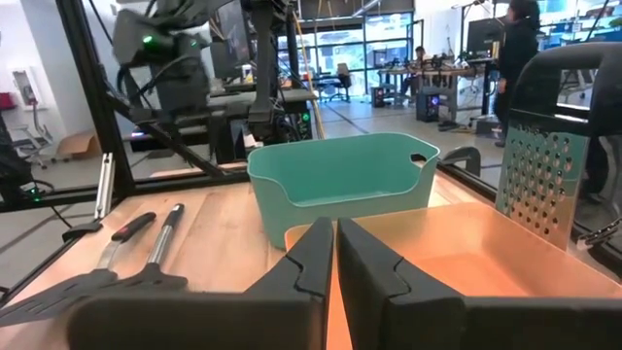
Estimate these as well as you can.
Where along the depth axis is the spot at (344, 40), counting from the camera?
Approx. 499.5 centimeters
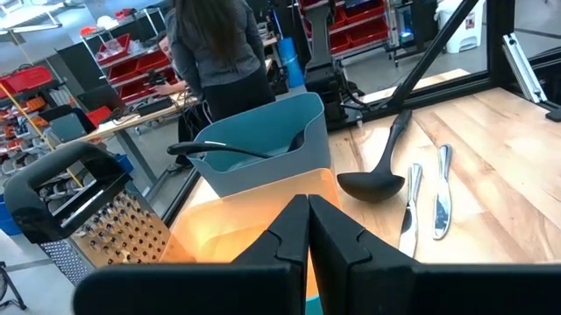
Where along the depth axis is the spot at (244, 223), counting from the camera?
Approx. 48.4 centimeters
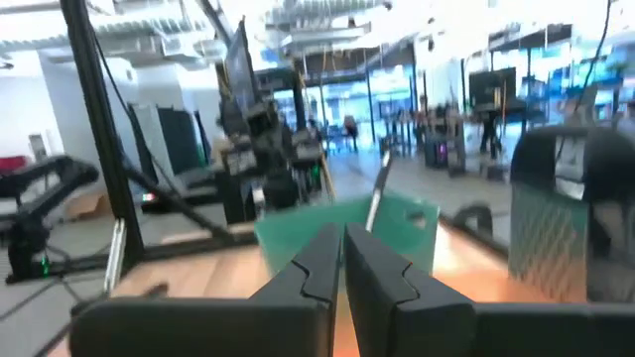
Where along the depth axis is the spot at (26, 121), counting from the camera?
Approx. 405.8 centimeters
